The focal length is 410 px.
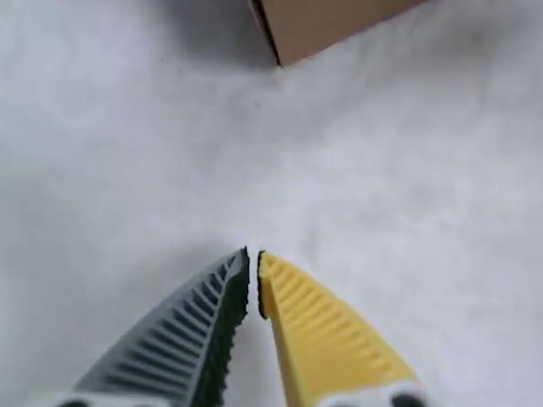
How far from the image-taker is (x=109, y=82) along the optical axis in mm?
191

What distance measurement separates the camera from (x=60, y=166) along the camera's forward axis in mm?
189

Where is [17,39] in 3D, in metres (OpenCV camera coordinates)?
(-0.123, -0.080, 0.202)

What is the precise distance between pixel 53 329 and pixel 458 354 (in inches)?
6.38

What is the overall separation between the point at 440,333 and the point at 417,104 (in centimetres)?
8.7

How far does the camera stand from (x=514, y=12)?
0.517 ft

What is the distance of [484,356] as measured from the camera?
0.15 m

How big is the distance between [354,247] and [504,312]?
0.186 feet

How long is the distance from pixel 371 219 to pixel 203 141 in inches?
3.04

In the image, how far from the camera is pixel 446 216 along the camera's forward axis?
0.504 ft

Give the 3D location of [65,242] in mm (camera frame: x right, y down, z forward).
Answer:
(-89, 17, 182)

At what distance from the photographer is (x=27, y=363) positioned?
7.02 inches

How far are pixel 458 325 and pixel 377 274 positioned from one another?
1.30 inches

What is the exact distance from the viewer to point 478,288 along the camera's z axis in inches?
5.86

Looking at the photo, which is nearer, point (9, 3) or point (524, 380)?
point (524, 380)

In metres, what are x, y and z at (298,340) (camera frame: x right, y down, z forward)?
(0.006, 0.032, 0.097)

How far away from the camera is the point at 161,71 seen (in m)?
0.19

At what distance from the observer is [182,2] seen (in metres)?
0.19

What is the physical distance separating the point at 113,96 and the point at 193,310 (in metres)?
0.12
